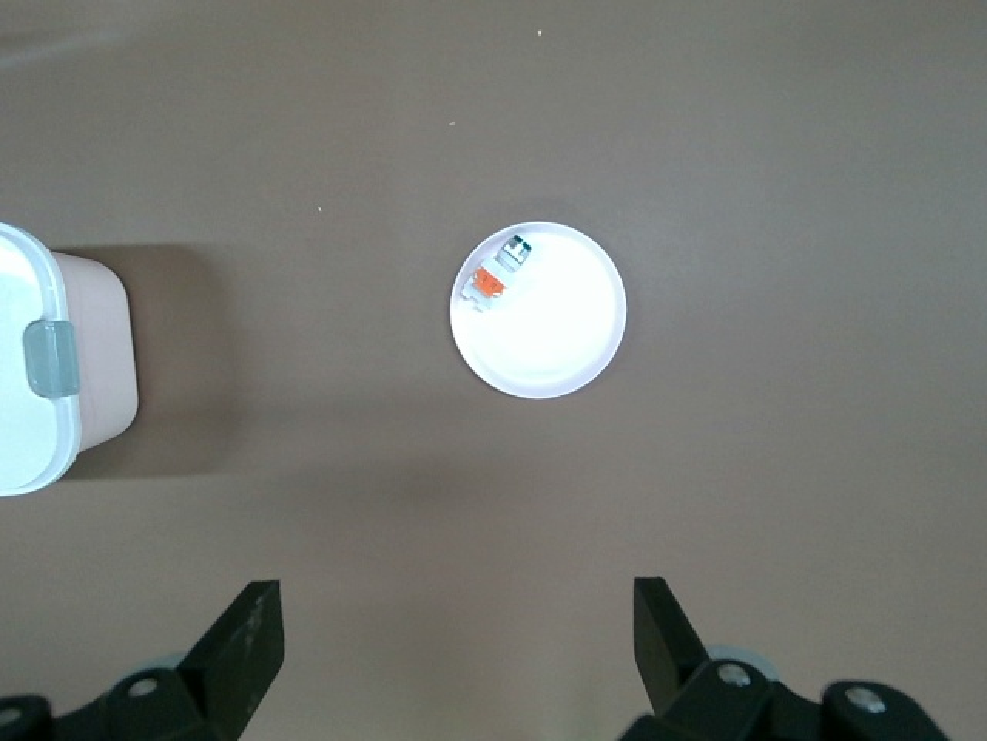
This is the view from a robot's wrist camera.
Query: The white plate width? No need to be exact.
Result: 0.18 m.
Query: What depth would a depth sensor at the camera report for the white plate? No need to be exact.
Result: 0.64 m.
